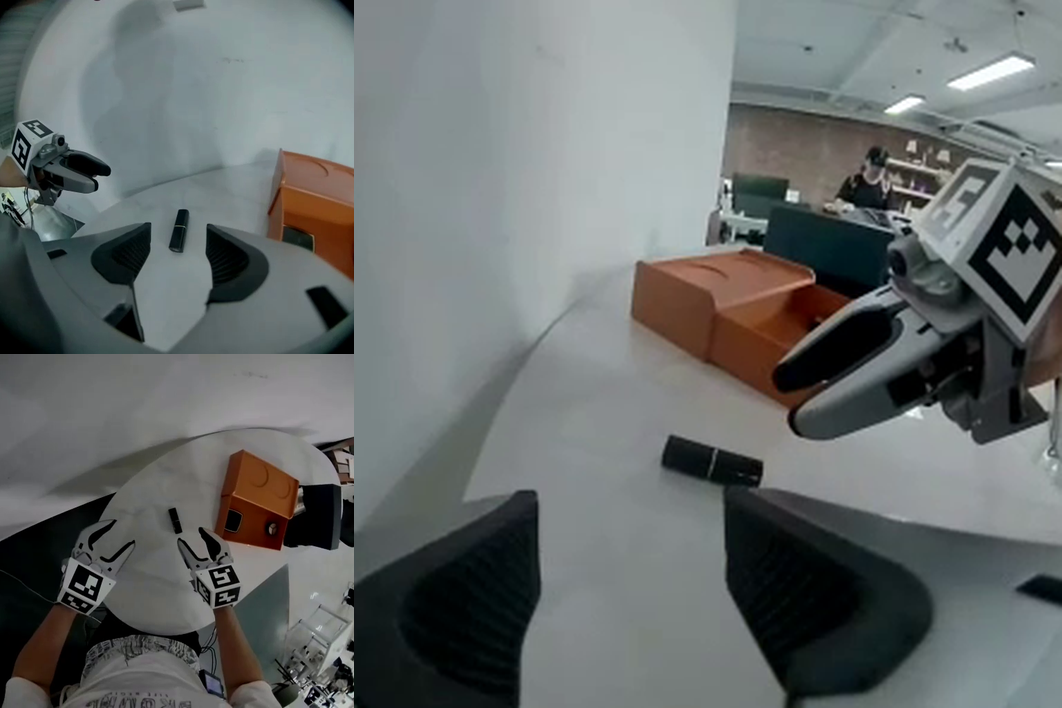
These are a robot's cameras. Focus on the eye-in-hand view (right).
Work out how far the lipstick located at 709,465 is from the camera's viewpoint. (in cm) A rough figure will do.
26
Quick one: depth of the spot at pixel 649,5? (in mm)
466
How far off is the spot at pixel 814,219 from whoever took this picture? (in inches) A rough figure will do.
26
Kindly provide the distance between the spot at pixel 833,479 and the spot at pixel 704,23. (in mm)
1285
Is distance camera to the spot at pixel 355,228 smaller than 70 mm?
no
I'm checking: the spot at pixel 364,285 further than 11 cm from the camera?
yes
